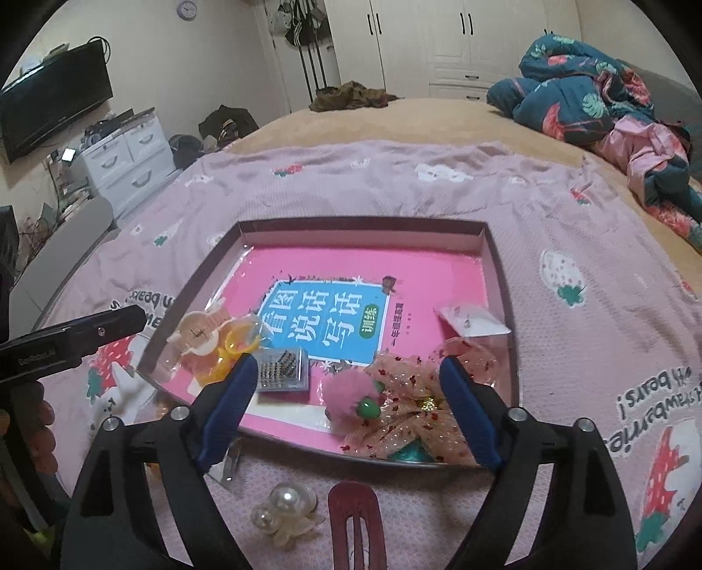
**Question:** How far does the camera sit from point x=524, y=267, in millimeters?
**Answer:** Point x=524, y=267 sits about 238 mm away.

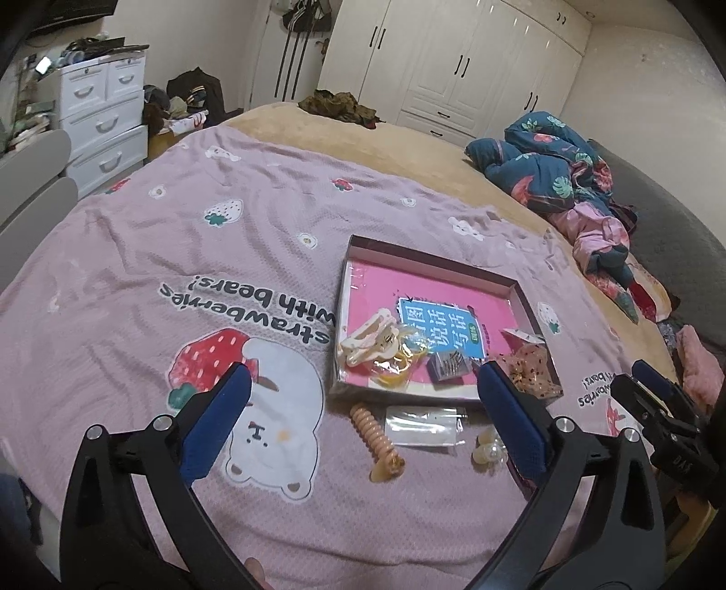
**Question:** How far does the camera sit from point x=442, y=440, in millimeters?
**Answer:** Point x=442, y=440 sits about 234 mm away.

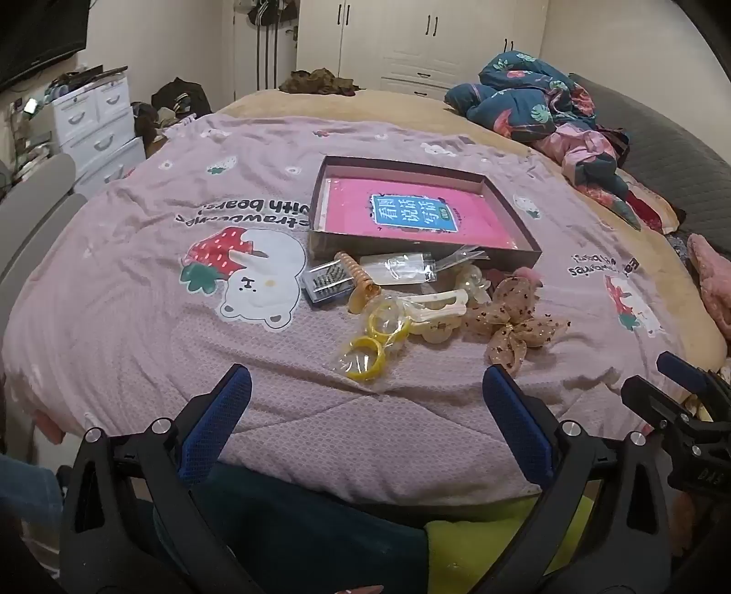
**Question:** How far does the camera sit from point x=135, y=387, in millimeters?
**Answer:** Point x=135, y=387 sits about 178 mm away.

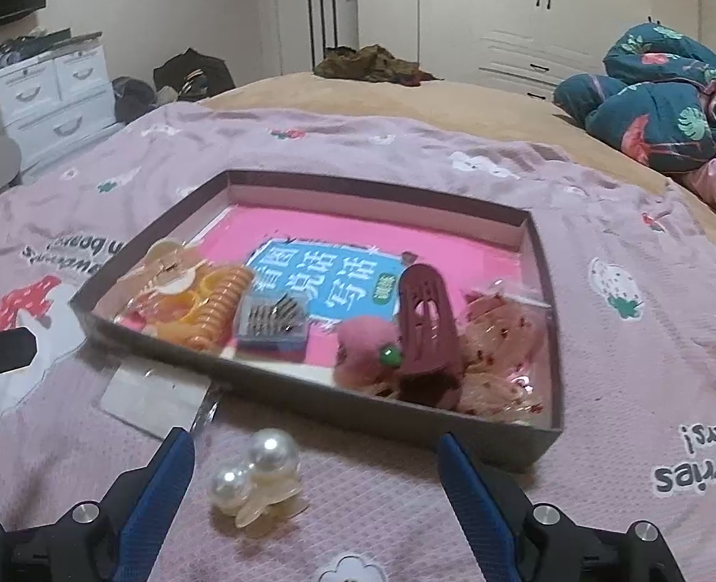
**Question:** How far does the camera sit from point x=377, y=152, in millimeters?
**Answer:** Point x=377, y=152 sits about 498 mm away.

